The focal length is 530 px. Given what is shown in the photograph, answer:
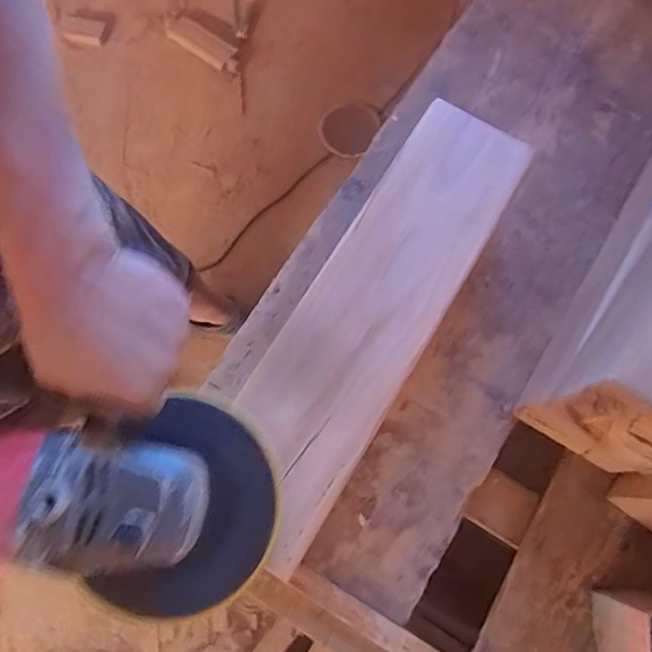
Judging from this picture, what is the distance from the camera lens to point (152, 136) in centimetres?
146.8

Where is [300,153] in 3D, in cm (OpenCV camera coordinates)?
(-6.8, -46.5, 144.0)

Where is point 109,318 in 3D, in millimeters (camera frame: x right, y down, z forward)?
(-133, -5, 327)

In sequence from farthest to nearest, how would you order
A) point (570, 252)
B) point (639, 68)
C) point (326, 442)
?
point (639, 68), point (570, 252), point (326, 442)

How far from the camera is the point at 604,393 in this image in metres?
0.367

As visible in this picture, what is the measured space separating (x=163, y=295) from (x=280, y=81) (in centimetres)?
135.7

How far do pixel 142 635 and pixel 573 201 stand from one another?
3.801 ft

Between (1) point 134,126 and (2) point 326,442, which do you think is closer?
(2) point 326,442

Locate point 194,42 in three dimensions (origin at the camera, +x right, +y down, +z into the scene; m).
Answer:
(-0.378, -0.816, 1.538)

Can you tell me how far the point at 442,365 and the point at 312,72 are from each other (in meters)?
1.240

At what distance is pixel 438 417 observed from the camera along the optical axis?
22.35 inches

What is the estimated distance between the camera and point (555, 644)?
0.510m

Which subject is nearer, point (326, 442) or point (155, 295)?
point (155, 295)

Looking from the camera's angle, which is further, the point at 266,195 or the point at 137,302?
the point at 266,195

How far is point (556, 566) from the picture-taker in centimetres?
51.8

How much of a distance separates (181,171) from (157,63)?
37.7cm

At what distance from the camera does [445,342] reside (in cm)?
58.9

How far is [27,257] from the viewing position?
0.306 m

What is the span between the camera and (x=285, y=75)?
154.0cm

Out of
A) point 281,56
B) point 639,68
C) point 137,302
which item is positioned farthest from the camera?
point 281,56

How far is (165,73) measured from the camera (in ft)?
5.024

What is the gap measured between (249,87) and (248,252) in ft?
1.676

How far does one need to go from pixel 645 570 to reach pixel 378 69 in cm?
139.7
